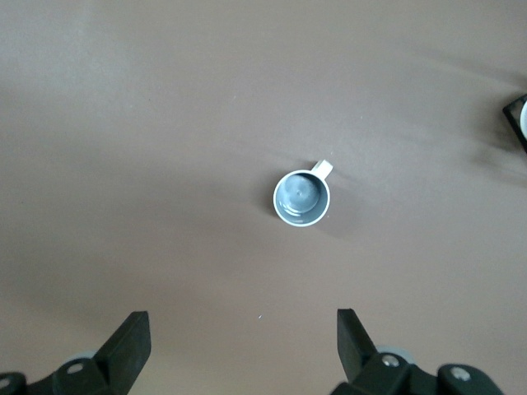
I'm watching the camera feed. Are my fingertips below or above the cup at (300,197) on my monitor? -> below
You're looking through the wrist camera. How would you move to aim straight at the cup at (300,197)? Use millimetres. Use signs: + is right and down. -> 76, -16
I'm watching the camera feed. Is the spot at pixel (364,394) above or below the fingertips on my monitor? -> below
